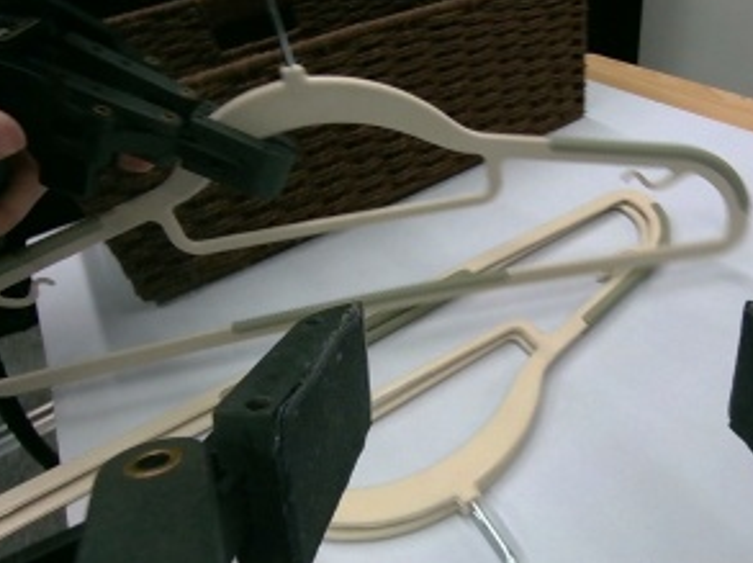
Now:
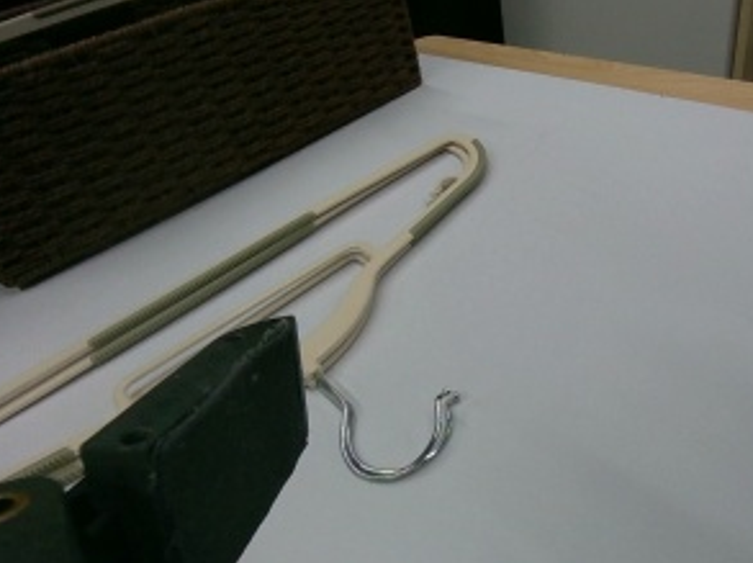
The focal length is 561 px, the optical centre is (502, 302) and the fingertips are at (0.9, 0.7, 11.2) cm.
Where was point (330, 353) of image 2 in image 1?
[490, 474]
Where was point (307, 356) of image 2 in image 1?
[463, 474]
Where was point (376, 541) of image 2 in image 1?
out of view
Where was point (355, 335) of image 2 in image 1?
[517, 450]
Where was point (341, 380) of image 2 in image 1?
[500, 512]
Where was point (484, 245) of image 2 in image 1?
[671, 351]
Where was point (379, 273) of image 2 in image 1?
[546, 368]
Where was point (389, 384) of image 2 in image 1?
[561, 533]
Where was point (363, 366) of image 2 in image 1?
[528, 497]
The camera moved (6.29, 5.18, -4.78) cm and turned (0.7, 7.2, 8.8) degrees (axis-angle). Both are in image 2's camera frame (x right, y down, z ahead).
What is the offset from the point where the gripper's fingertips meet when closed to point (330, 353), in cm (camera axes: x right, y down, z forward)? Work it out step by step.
Same point in image 1: (490, 474)
Lens distortion: small
Corrected for the turn = (490, 474) rotated by (-0.7, -7.2, -8.8) degrees = (446, 488)
Parallax in y = 488 - 353 = 135 px
Pixels from centre = 488 - 302 = 186 px
Depth = (focal length * move down - pixels from centre * move ahead) / parallax = (561 * 5.18 - 186 * (-4.78)) / 135 = (2905.98 - (-889.08)) / 135 = 3795.06 / 135 = 28.1 cm
Right of the camera = (x - centre x) * depth / focal length = (330 - 502) * 28.1 / 561 = -8.6 cm
Down from the camera = (y - centre y) * depth / focal length = (353 - 302) * 28.1 / 561 = 2.6 cm
From the fingertips = (right, down, depth) - fingertips = (-8.6, 2.6, 28.1) - (0.9, 0.7, 11.2) = (-9.5, 1.9, 16.9) cm
Between the fingers? no
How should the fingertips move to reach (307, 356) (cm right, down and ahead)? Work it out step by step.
Same point in image 1: (463, 474)
Lens distortion: small
Corrected for the turn = (463, 474) rotated by (-0.7, -7.2, -8.8) degrees = (419, 493)
Parallax in y = 493 - 356 = 137 px
Pixels from centre = 493 - 302 = 191 px
Depth = (focal length * move down - pixels from centre * move ahead) / parallax = (561 * 5.18 - 191 * (-4.78)) / 137 = (2905.98 - (-912.98)) / 137 = 3818.96 / 137 = 27.9 cm
Right of the camera = (x - centre x) * depth / focal length = (307 - 502) * 27.9 / 561 = -9.7 cm
Down from the camera = (y - centre y) * depth / focal length = (356 - 302) * 27.9 / 561 = 2.7 cm
From the fingertips = (right, down, depth) - fingertips = (-9.7, 2.7, 27.9) - (0.9, 0.7, 11.2) = (-10.6, 2.0, 16.7) cm
Between the fingers? no
